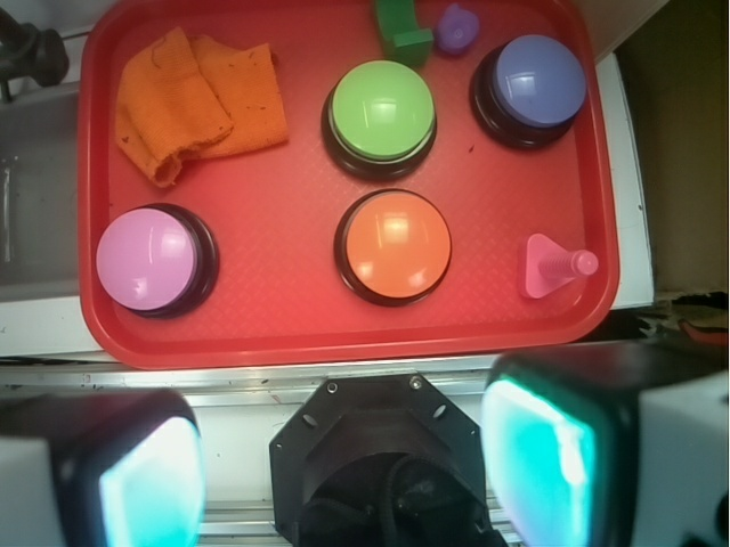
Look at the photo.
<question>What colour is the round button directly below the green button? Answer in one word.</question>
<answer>Orange</answer>
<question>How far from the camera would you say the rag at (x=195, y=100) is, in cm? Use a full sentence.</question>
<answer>The depth at the rag at (x=195, y=100) is 27.0 cm.</answer>
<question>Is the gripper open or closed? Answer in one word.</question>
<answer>Open</answer>
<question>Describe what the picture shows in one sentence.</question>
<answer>A robot's gripper is above a red tray holding four round coloured buttons with black bases, a folded orange cloth and a few small green, purple and pink objects.</answer>
